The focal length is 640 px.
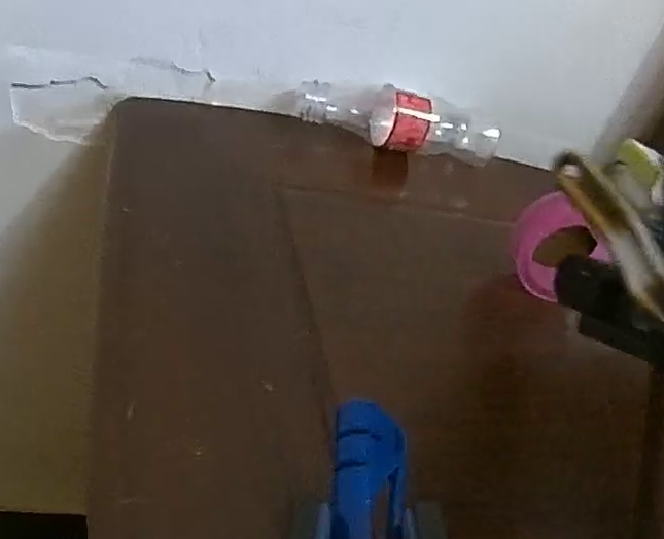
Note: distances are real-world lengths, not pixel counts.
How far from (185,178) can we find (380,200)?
0.081m

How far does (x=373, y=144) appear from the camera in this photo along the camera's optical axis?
0.297 m

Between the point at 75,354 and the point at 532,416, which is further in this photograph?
the point at 75,354

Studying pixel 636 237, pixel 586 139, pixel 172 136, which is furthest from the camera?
pixel 586 139

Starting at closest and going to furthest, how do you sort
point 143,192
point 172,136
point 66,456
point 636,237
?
point 636,237 → point 143,192 → point 172,136 → point 66,456

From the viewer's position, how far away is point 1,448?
0.418 meters

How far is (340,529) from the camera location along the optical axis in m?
0.113

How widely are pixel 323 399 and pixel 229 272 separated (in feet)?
0.181

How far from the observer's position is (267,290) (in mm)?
200

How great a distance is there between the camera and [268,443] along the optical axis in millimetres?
157

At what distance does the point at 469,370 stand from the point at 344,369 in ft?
0.147

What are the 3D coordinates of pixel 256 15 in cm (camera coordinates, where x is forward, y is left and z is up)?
(26.3, 3.4, 11.3)

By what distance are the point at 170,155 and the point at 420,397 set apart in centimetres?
13.6

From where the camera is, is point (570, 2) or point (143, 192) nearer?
point (143, 192)

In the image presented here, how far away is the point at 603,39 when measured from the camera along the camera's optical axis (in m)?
0.299

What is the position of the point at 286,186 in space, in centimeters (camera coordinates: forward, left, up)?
(24.9, 1.8, 3.3)

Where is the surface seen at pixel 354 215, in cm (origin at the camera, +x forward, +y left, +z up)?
(24.8, -0.9, 2.1)

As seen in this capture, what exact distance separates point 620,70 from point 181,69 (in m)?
0.230

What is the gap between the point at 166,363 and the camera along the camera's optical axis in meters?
0.166

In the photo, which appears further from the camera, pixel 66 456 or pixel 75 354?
pixel 66 456

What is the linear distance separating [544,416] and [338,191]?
0.397 ft

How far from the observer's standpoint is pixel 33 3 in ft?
0.764

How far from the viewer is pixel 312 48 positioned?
10.97 inches
